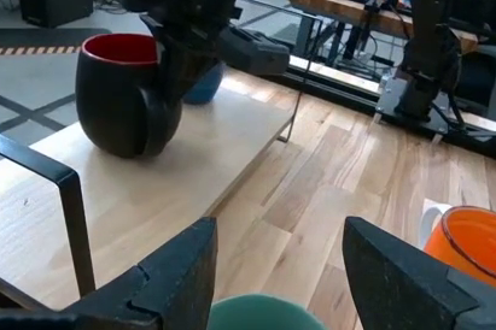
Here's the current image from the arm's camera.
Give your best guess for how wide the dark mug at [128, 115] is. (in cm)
8.4
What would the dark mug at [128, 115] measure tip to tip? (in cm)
13.2
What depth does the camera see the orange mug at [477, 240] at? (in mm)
340
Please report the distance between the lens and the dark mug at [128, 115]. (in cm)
35.7
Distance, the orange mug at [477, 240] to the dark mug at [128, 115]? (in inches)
13.0
